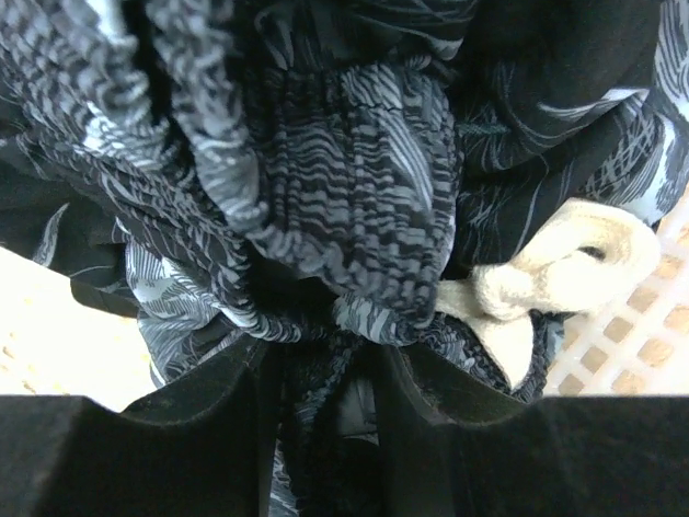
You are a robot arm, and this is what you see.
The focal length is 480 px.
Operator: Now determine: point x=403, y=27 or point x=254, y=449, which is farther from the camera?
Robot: Point x=254, y=449
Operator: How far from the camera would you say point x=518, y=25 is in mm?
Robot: Approximately 72 millimeters
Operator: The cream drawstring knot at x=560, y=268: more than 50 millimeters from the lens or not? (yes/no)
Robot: Yes
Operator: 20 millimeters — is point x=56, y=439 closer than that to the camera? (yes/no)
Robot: No
